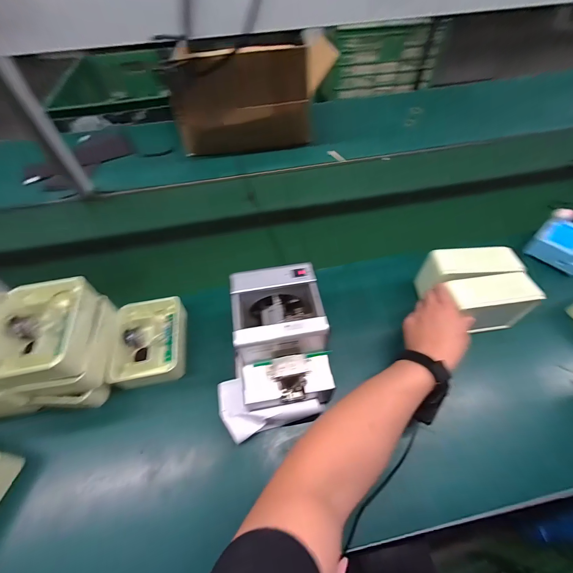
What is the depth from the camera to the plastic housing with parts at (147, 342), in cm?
49.3
